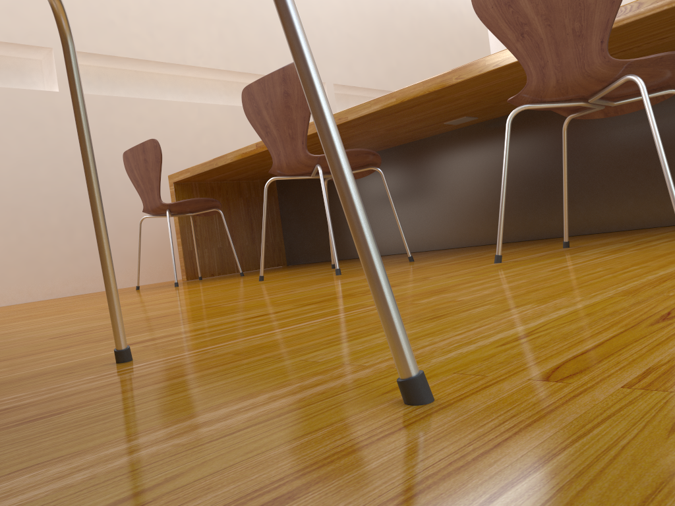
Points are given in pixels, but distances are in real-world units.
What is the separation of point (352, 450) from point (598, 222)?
230cm

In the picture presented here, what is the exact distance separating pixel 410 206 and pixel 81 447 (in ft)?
8.98

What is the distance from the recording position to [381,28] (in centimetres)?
552

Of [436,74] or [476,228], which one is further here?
[436,74]

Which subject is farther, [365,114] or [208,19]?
[208,19]

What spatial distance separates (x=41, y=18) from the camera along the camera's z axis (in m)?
3.42

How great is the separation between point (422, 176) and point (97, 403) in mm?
2601

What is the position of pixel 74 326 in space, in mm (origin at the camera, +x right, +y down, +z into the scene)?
(-536, 150, 1193)

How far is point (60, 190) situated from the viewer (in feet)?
11.2

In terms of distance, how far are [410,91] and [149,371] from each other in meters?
1.67

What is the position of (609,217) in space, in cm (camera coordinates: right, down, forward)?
(106, -14, 229)

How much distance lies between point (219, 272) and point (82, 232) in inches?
34.0

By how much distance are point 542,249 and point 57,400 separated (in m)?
1.52

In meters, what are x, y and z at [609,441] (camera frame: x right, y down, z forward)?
(0.11, 0.08, 0.24)

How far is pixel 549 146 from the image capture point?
2432 millimetres

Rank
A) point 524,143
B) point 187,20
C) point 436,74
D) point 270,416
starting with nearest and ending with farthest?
point 270,416
point 524,143
point 187,20
point 436,74

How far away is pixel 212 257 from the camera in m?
3.41

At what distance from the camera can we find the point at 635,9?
1.48m

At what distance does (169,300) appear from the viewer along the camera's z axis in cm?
165

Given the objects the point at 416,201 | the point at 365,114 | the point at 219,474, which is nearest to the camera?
the point at 219,474

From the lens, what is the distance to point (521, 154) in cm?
253

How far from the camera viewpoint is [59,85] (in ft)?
11.4

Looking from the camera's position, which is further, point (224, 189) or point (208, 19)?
point (208, 19)
